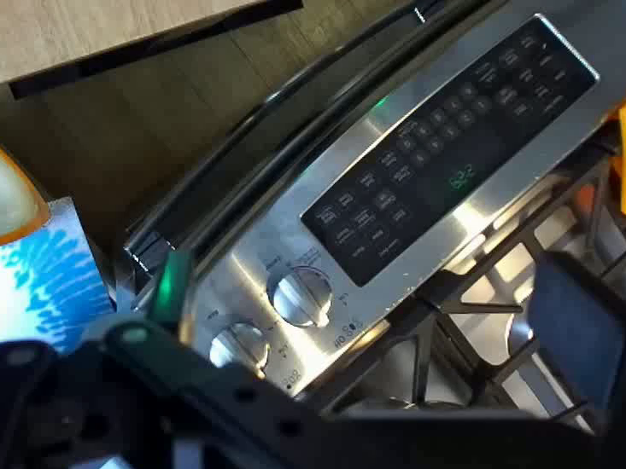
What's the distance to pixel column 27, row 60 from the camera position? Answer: About 21.1 in.
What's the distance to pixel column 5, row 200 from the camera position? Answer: About 39.3 in.
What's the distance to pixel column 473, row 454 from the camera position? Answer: About 3.7 in.
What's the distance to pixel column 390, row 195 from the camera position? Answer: About 22.5 in.
